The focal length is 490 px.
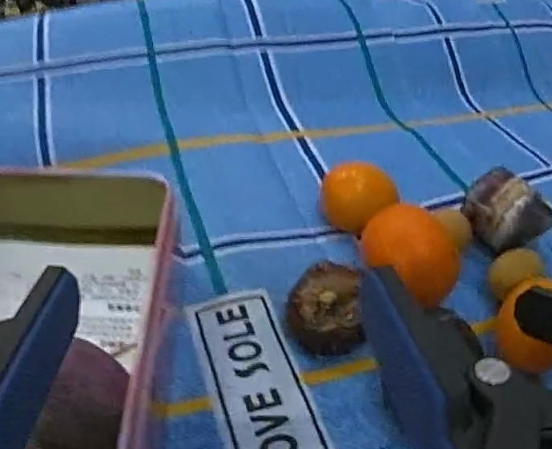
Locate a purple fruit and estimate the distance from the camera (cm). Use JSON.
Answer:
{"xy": [84, 410], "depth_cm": 13.2}

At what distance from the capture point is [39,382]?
8.7cm

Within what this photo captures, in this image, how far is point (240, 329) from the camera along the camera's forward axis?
202mm

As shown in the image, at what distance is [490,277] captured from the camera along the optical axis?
213 mm

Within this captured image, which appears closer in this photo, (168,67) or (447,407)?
(447,407)

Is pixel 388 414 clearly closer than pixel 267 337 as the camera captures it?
Yes

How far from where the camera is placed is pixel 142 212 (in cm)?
21.8

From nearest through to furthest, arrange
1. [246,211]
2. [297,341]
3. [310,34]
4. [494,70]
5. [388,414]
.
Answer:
[388,414] < [297,341] < [246,211] < [310,34] < [494,70]

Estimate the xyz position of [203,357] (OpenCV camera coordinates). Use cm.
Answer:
(-2.8, 5.5, 19.3)

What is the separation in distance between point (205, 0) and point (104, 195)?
19.4 cm

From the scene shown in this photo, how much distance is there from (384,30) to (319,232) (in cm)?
19.0

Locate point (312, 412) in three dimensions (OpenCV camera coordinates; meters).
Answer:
(0.015, 0.071, 0.175)

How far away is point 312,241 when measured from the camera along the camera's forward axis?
24.4 cm

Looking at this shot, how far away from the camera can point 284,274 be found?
0.744 ft

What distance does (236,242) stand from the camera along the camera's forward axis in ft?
0.790

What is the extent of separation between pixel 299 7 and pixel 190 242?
20.6 cm

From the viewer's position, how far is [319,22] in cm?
34.0

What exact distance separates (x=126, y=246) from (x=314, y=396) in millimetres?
113
